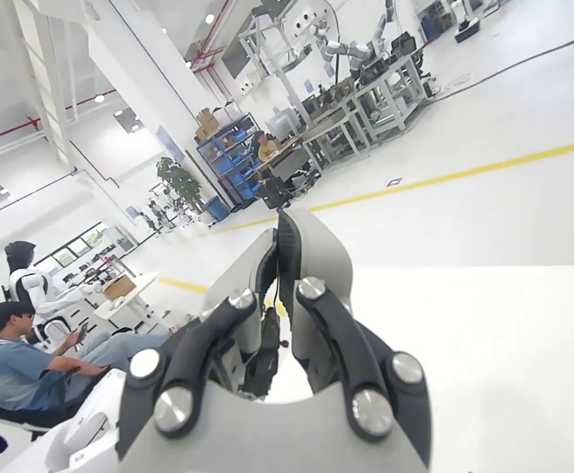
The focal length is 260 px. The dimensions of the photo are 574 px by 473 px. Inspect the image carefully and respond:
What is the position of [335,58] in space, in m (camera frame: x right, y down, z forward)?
(0.678, -2.554, 3.630)

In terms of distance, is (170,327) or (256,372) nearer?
(256,372)

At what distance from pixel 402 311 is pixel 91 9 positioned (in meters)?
6.325

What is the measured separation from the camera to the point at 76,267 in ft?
18.573

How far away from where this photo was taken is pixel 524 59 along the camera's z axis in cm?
314.1

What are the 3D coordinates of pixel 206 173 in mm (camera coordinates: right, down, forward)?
(-1689, -1311, 5267)

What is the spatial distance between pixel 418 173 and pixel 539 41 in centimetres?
259.8

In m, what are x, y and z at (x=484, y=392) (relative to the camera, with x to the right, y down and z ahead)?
(0.253, 0.199, 0.355)

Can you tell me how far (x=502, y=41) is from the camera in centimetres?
379.3

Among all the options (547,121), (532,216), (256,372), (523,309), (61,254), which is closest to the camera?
(256,372)

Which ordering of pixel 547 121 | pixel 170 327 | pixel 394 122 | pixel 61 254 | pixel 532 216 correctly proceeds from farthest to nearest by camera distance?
pixel 61 254
pixel 394 122
pixel 170 327
pixel 547 121
pixel 532 216

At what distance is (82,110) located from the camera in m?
5.869

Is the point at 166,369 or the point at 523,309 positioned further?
the point at 523,309

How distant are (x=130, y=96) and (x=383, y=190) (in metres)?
5.032

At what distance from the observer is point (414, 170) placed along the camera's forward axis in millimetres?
2602

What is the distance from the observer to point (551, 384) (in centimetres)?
32.7

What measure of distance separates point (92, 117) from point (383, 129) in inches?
265.20

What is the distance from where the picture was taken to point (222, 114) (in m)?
4.992

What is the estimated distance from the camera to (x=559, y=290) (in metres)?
0.404

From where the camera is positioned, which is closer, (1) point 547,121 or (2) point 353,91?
(1) point 547,121

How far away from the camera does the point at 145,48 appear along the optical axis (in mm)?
4575

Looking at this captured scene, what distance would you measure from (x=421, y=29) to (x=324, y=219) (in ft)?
16.347

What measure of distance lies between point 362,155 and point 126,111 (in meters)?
5.984
